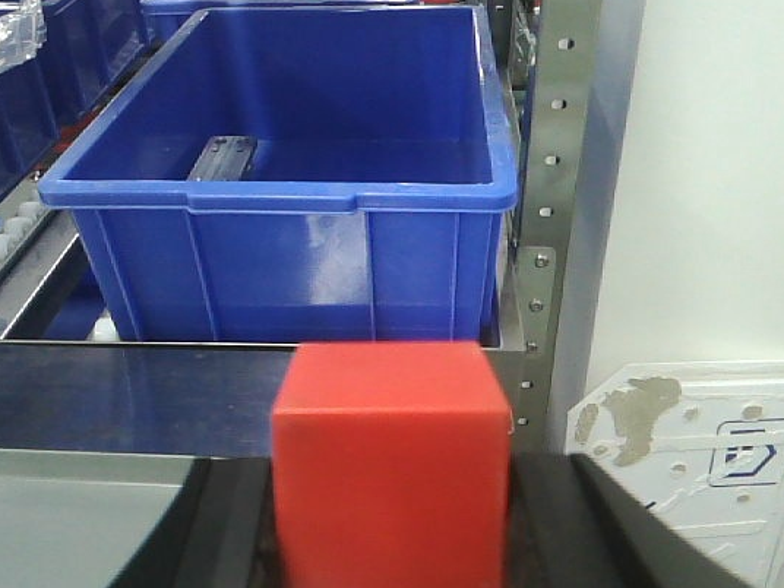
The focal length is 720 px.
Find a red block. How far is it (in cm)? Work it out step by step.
Pixel: (391, 432)
Opposite edges: (274, 478), (506, 478)
Apparent size = 506 − 274 = 232 px
Actual size ≈ 3.4 cm
Depth = focal length × actual size / apparent size = 720 × 3.4 / 232 = 10.6 cm
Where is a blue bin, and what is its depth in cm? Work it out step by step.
Pixel: (357, 230)
Opposite edges: (45, 176), (515, 172)
Apparent size = √((515 − 45)² + (176 − 172)²) = 470 px
Actual size ≈ 35.1 cm
Depth = focal length × actual size / apparent size = 720 × 35.1 / 470 = 53.8 cm
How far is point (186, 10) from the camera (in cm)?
93.3
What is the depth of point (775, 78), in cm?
69.6
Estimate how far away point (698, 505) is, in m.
0.92
